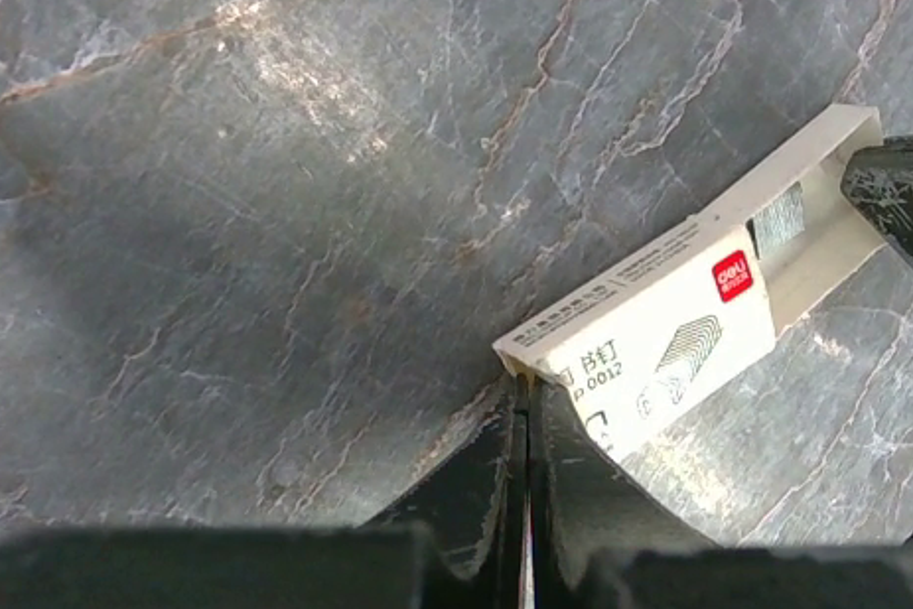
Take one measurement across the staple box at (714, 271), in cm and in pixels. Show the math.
Physical span ≈ 3.3 cm
Edges: (680, 222), (770, 350)
Span in pixels = sqrt((770 - 680)^2 + (350 - 222)^2) = 156 px
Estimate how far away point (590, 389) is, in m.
0.141
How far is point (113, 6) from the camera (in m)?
0.102
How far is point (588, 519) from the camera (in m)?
0.082
